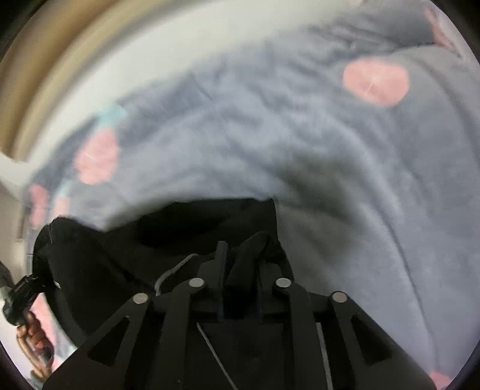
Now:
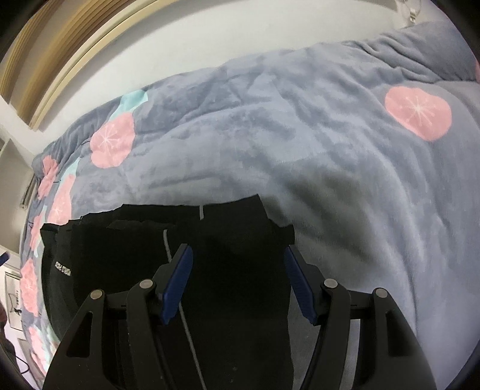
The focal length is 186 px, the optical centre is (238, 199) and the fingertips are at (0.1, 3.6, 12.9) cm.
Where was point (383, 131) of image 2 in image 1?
[343, 105]
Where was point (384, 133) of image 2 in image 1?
[345, 107]
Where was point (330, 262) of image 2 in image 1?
[312, 225]
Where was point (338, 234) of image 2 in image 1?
[315, 201]
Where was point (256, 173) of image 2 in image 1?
[234, 162]
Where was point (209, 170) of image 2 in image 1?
[193, 167]
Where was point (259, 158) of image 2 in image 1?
[235, 148]
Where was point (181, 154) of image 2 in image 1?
[165, 157]
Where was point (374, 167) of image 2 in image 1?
[338, 138]
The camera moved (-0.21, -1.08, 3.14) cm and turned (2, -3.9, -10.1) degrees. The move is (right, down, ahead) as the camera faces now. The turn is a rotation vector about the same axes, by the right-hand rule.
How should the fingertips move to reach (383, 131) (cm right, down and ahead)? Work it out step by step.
In image 1: (343, 105)
Lens distortion: too large to triangulate
Estimated depth ≈ 19.0 cm
Right of the camera ≈ 20.5 cm
Down from the camera ≈ -9.6 cm
From the fingertips = (right, down, depth) − fingertips = (20.5, -9.6, 19.0) − (0.1, 3.6, 12.9) = (20.4, -13.2, 6.1) cm
Between the fingers? no
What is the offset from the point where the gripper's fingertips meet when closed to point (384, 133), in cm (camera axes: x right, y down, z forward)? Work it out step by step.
In image 1: (345, 107)
Lens distortion: too large to triangulate
Estimated depth ≈ 18.8 cm
Right of the camera ≈ 20.4 cm
Down from the camera ≈ -9.2 cm
From the fingertips = (right, down, depth) − fingertips = (20.4, -9.2, 18.8) − (0.1, 3.6, 12.9) = (20.3, -12.8, 5.9) cm
Between the fingers? no
